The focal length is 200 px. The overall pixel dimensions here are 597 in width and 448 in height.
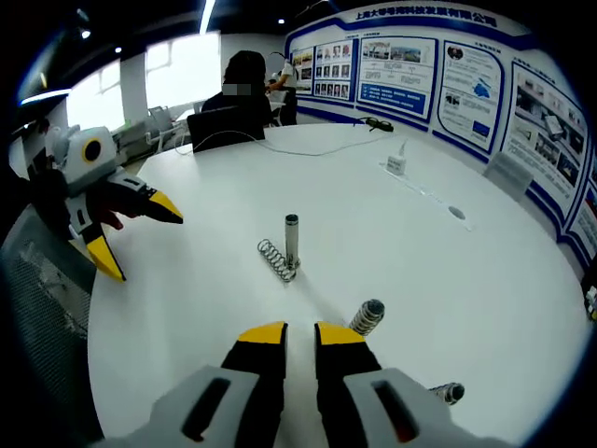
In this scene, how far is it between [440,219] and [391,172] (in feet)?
0.550

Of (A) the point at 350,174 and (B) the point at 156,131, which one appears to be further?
(B) the point at 156,131

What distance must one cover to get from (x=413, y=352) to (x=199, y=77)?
4.754m

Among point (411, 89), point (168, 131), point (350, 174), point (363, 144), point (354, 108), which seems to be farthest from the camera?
point (354, 108)

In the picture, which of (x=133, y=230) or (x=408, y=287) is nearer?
(x=408, y=287)

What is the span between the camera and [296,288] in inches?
6.96

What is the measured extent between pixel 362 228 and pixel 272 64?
15.623 feet

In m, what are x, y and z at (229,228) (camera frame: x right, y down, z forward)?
(-0.091, -0.003, 0.237)

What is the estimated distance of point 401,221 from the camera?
0.261 metres

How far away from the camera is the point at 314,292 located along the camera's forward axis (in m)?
0.174

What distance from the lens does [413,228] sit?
25.2 cm

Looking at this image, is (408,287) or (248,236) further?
(248,236)

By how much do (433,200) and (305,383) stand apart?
370 mm

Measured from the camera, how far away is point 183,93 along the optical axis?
9.133ft

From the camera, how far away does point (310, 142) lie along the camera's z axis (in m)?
0.538

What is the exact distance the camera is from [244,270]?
0.190 meters

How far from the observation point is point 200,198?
11.45 inches

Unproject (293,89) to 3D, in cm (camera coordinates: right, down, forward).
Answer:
(-10.3, -170.1, 192.6)

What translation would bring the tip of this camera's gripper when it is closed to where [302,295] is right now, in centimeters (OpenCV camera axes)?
(-0.3, -0.3, 4.6)

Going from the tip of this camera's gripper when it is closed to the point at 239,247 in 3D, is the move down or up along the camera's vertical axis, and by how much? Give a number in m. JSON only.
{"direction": "up", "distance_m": 0.042}

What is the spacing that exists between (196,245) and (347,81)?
318.8 cm

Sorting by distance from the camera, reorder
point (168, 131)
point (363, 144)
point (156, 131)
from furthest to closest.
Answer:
1. point (156, 131)
2. point (168, 131)
3. point (363, 144)

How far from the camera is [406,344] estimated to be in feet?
0.429

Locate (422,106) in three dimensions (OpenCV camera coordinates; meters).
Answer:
(1.319, -1.356, 1.542)

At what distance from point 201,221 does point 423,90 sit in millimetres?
2393

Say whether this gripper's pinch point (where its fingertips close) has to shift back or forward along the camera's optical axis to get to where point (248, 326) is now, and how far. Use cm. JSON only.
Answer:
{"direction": "forward", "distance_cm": 2.0}

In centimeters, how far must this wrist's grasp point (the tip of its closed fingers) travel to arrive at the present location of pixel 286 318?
3.4
